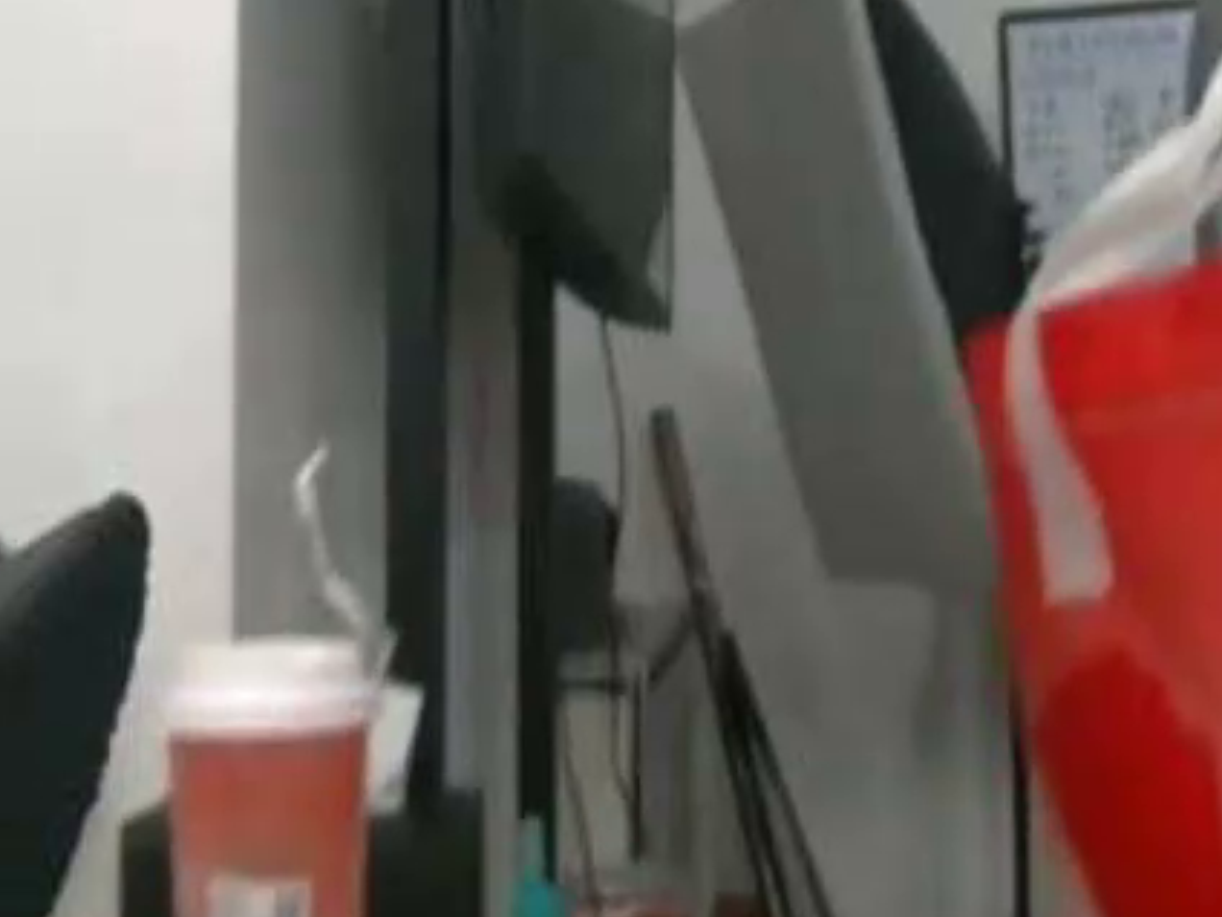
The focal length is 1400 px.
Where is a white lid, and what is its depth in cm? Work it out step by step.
Position in the image: (243, 687)
Edges: (171, 687), (378, 687)
Span in pixels = 378 - 171 = 207 px
Physical span ≈ 7.8 cm
Depth = focal length · physical span / span in pixels = 1400 · 7.8 / 207 = 52.8 cm
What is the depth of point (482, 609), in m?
1.45
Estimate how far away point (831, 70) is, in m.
1.78
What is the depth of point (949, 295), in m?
1.83
